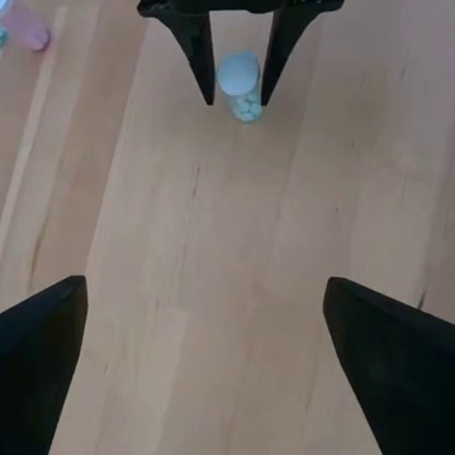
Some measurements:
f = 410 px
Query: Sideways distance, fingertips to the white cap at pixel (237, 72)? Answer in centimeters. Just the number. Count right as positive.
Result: 3.3
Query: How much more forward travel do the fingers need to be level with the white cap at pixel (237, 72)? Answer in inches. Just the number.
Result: 6.9
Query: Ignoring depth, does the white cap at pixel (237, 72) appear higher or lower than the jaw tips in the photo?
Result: higher
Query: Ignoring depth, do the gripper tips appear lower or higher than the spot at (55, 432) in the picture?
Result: higher
